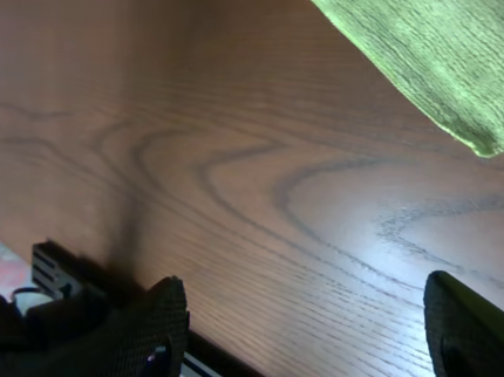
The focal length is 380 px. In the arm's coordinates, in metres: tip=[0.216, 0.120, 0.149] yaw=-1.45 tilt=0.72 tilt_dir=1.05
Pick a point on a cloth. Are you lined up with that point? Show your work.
Cloth: at (490, 32)
Where the gripper would land if lowered vertically: (455, 219)
Error right in the picture ≈ 0.021 m
Error up in the picture ≈ 0.102 m
Picture right, in the arm's axes = (cos(yaw), sin(yaw)) = (cos(-1.45), sin(-1.45)) = (0.121, -0.993)
Picture up, in the arm's axes = (-sin(yaw), cos(yaw)) = (0.993, 0.121)
Move = error right · picture right + error up · picture up = 0.021 · (0.121, -0.993) + 0.102 · (0.993, 0.121) = (0.104, -0.009) m
Goal = tip + move = (0.216, 0.120) + (0.104, -0.009) = (0.320, 0.111) m
Distance to move = √(0.104² + (-0.009)²) = 0.104 m
Lined up (within 0.02 m)? 0.104 ≥ 0.02, so no
